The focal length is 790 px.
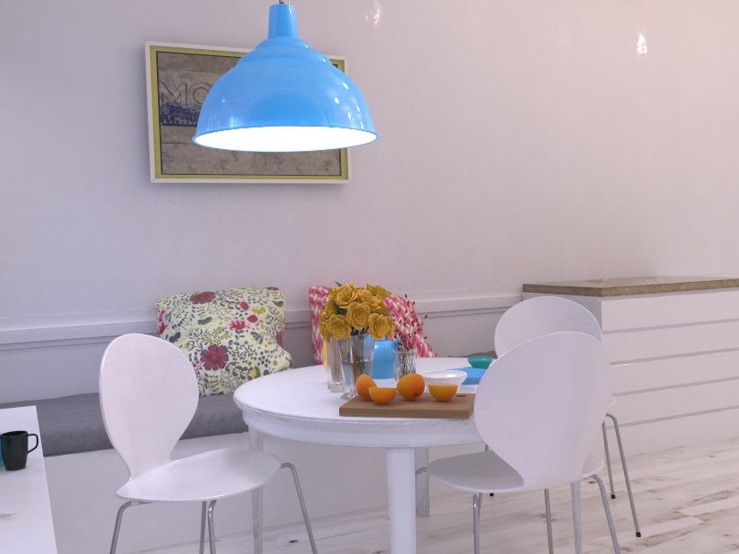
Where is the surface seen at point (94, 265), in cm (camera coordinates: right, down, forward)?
(-122, -5, 353)

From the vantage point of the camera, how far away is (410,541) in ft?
6.79

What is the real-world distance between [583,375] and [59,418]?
1928 mm

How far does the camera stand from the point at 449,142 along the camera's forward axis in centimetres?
424

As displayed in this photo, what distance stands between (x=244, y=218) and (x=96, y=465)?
1401mm

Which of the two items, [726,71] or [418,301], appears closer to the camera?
[418,301]

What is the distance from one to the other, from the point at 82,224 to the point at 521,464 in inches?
91.7

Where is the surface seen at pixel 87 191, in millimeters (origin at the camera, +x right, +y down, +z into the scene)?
(-1241, -377, 3508)

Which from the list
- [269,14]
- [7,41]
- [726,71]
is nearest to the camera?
[269,14]

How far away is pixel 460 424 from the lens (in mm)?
2034

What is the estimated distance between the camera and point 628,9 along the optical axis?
186 inches

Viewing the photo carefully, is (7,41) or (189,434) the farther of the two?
(7,41)

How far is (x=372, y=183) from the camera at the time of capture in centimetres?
406

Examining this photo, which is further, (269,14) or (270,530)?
(270,530)

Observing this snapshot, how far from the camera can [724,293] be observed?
413 cm

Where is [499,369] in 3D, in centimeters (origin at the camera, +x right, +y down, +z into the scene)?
(32, 23, 197)

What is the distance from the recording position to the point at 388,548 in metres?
2.83

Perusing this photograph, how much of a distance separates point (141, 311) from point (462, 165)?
1.84 meters

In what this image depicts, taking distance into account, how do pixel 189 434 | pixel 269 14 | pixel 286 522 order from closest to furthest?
pixel 269 14 → pixel 189 434 → pixel 286 522

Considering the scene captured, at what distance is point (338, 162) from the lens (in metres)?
3.92

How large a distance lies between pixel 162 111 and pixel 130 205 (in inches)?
17.7

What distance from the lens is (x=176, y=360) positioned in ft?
8.12

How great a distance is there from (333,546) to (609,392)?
125 centimetres
